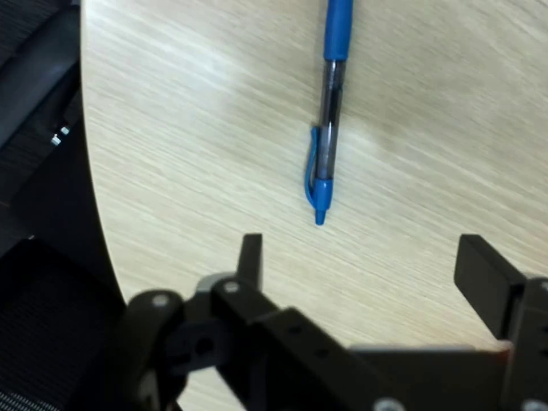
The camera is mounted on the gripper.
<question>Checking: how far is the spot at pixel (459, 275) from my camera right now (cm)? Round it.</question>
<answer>16 cm</answer>
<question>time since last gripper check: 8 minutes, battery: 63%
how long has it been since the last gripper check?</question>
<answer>it's been 8 minutes since the last gripper check.</answer>
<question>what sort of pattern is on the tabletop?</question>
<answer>light wood grain</answer>
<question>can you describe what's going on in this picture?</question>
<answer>a blue pen with a see-through barrel is lying on a pale wooden tabletop with a curved edge. black gripper parts reach in from the bottom, and there's dark stuff past the table's edge on the left.</answer>
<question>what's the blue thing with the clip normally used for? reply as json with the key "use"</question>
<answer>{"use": "writing"}</answer>
